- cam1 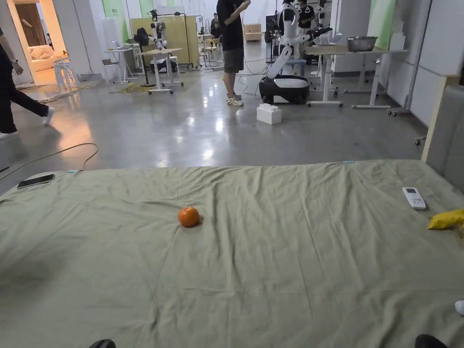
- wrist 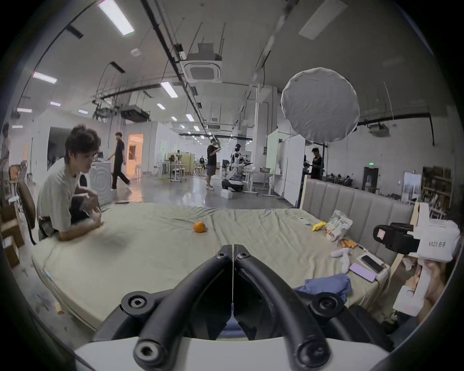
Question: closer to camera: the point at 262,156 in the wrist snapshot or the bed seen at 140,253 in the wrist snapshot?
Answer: bed seen at 140,253 in the wrist snapshot

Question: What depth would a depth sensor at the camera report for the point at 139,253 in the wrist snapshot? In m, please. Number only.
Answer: 0.497

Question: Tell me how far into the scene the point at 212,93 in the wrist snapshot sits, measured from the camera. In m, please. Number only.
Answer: 6.893

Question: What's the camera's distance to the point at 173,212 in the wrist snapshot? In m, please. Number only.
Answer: 1.071

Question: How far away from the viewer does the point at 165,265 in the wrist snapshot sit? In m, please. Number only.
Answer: 0.473

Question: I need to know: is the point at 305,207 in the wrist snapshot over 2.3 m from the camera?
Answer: Nope

